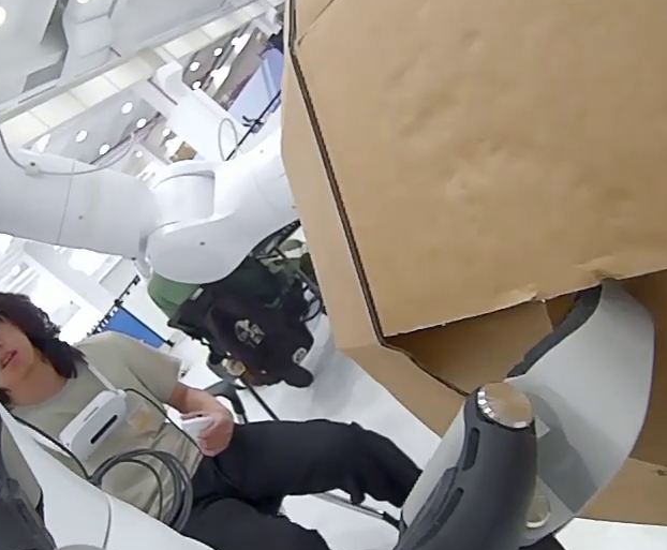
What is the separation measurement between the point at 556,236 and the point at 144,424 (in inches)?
38.62

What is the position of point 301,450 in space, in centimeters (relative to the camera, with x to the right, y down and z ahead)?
(-7.3, 32.6, 97.4)

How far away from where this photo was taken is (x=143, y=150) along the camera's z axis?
181.94 inches

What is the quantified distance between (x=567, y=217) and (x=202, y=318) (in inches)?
72.59

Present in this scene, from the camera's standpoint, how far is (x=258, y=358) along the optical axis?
6.451ft

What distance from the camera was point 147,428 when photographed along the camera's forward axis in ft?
3.111

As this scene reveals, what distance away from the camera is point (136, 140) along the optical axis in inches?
180.83

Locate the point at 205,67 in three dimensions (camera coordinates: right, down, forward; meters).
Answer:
(-1.302, -2.031, 4.754)

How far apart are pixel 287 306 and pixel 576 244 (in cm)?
192.3

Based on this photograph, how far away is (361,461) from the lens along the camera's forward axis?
101.0 cm

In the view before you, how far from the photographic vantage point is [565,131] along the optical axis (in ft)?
0.332

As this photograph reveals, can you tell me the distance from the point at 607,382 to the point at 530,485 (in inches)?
0.94

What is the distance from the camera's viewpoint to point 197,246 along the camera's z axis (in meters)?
0.487

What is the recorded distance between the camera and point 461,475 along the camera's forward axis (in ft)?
0.264

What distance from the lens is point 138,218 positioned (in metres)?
0.487

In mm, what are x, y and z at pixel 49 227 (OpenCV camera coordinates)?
(-286, -46, 469)

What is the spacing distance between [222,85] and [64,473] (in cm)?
501.2
